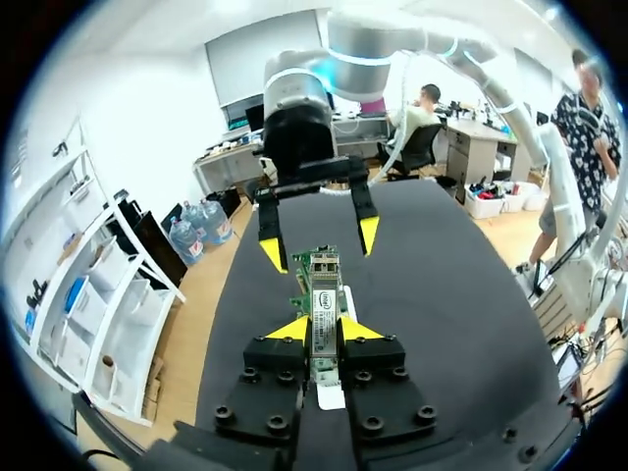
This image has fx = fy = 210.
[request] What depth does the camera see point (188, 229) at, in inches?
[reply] 65.1 inches
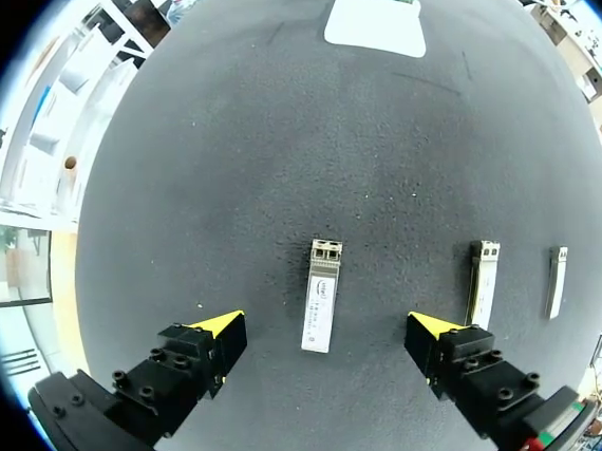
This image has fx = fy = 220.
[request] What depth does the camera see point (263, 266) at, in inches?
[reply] 4.5 inches
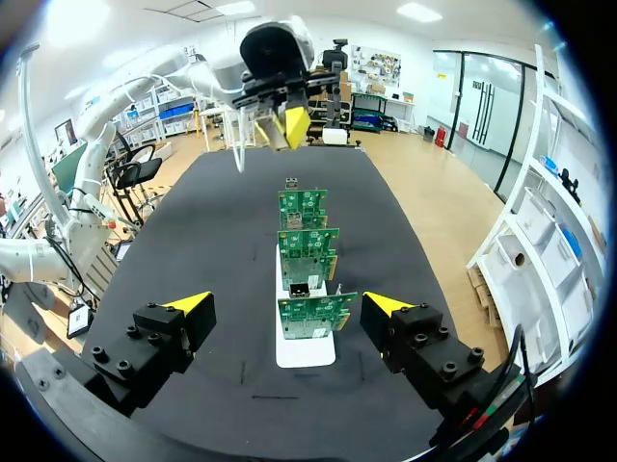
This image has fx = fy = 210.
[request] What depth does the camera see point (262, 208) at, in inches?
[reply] 18.9 inches
